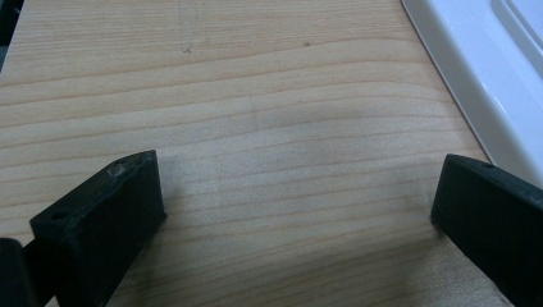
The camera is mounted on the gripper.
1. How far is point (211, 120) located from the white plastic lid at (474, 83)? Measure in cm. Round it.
11 centimetres
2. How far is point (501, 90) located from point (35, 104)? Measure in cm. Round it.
19 centimetres
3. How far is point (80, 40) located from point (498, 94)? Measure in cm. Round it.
18 centimetres
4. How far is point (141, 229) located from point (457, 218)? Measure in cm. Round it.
9 centimetres
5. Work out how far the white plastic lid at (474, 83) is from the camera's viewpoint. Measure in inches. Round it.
4 inches
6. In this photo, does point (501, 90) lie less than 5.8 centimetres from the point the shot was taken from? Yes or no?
no
